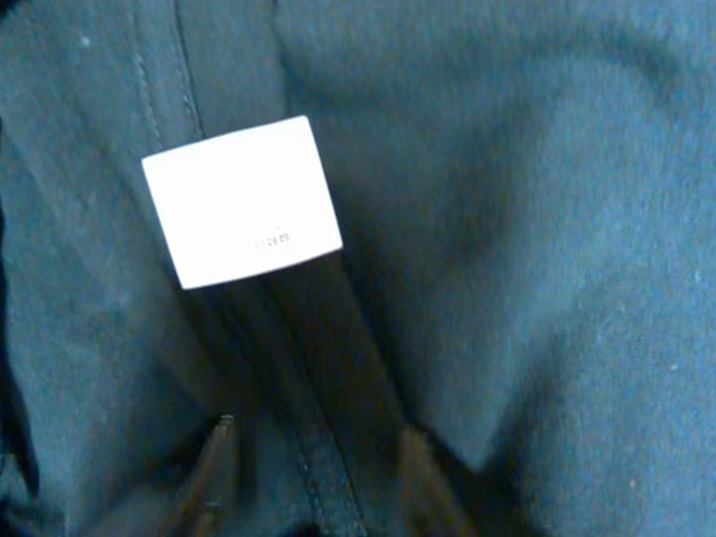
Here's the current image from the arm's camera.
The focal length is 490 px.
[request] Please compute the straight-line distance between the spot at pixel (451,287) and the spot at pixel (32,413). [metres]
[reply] 0.103 m
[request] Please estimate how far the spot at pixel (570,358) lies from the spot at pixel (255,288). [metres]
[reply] 0.066 m
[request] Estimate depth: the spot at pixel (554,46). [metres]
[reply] 0.087 m
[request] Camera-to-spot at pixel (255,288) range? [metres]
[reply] 0.103 m
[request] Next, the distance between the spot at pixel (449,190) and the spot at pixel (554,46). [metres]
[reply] 0.030 m
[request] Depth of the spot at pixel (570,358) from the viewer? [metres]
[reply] 0.101 m
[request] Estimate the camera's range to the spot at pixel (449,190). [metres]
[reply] 0.096 m
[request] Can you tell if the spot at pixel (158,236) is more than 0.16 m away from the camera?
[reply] no
